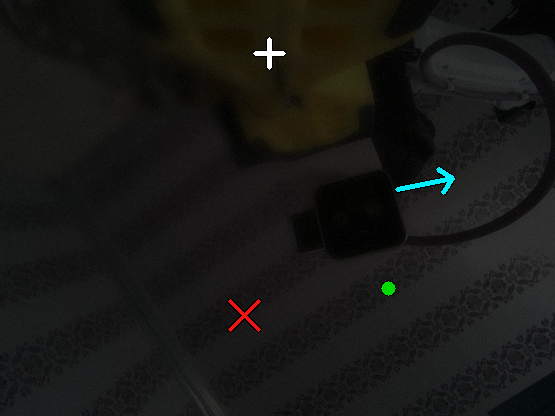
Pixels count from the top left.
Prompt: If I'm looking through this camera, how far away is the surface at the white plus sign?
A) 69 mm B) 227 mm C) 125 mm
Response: A) 69 mm

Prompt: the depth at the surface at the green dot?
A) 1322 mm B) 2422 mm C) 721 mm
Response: C) 721 mm

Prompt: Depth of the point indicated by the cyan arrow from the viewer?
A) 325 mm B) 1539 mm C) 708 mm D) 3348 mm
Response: C) 708 mm

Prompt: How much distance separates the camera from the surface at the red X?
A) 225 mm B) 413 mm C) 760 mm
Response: C) 760 mm

